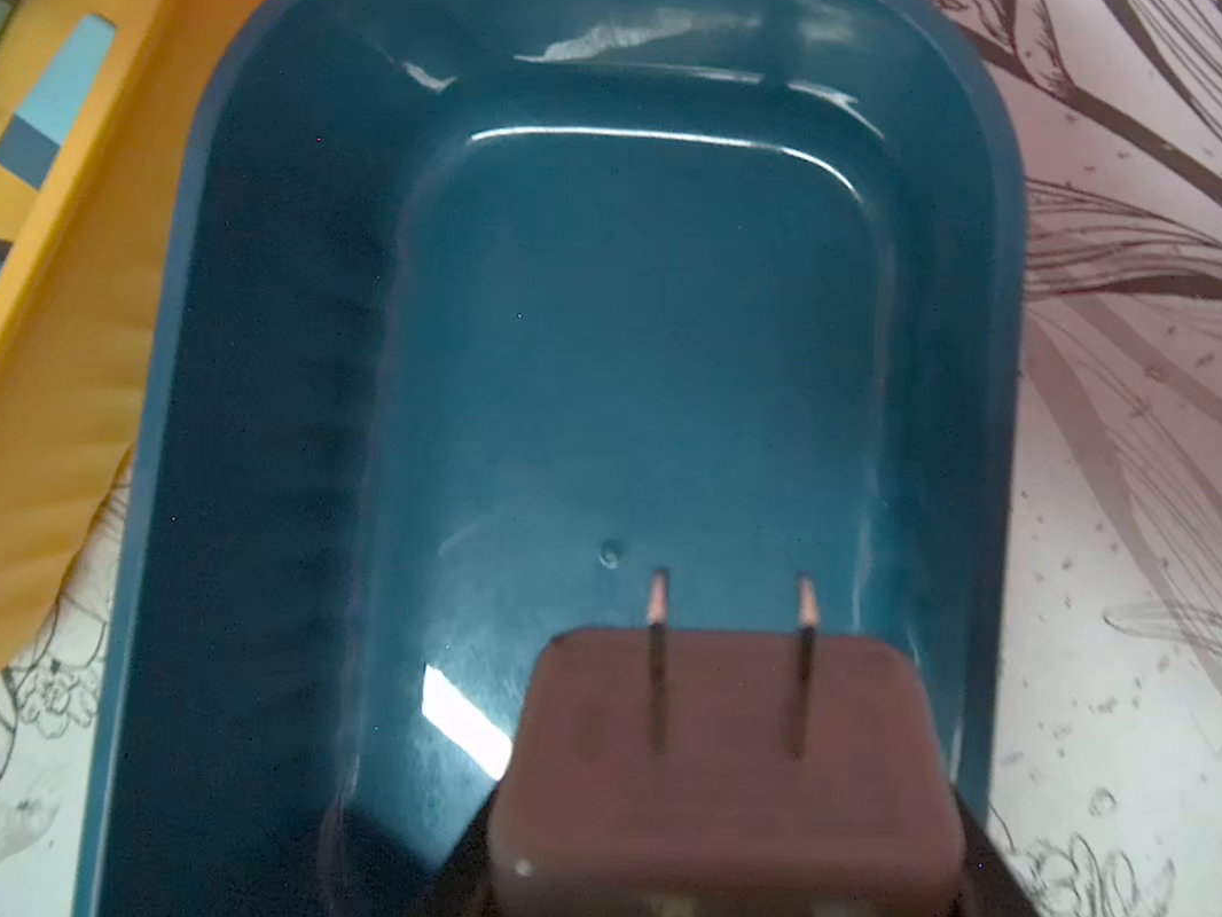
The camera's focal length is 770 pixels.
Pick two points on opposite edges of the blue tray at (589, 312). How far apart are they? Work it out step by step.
Actual size ≈ 16.4 cm
Edges: (136, 481), (1002, 543)
Apparent size = sqrt((1002 - 136)^2 + (543 - 481)^2) = 868 px
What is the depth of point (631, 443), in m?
0.209
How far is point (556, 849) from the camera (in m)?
0.067
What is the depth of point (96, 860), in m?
0.146
